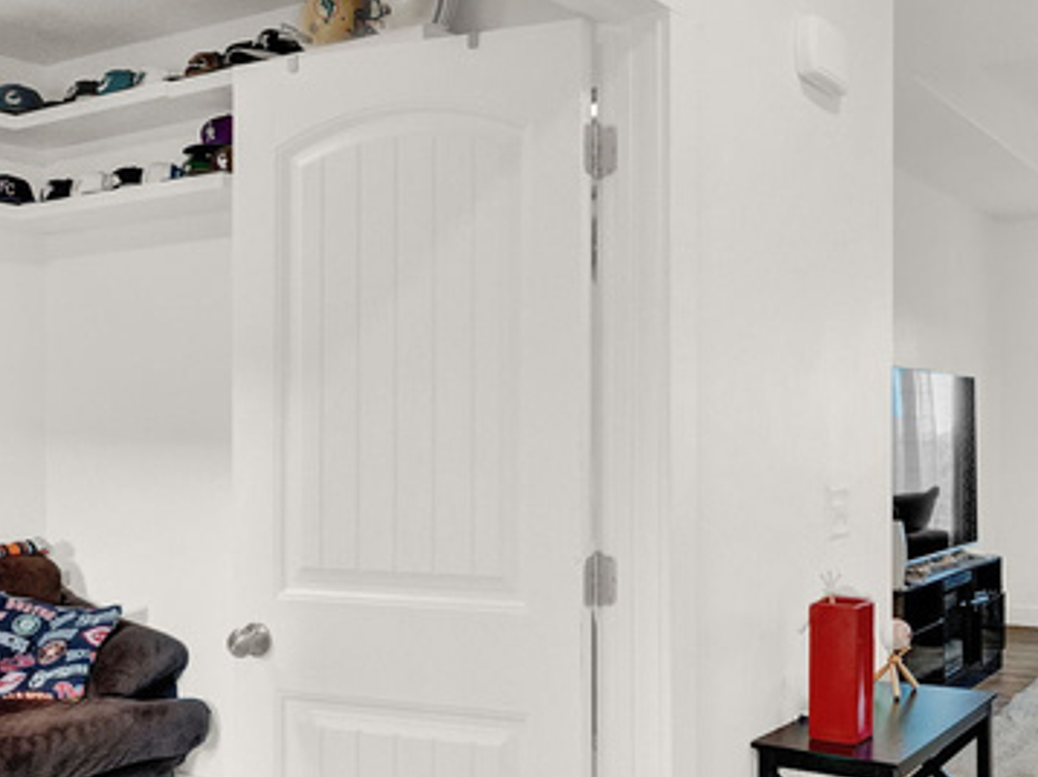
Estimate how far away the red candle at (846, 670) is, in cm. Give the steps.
Edges: (841, 594), (840, 745)
True size ≈ 28.3 cm
Size in pixels = √((841 − 840)² + (745 − 594)²) = 151 px
Focal length ≈ 1260 px
Distance = focal length × true size / size in pixels = 1260 × 28.3 / 151 = 236.1 cm
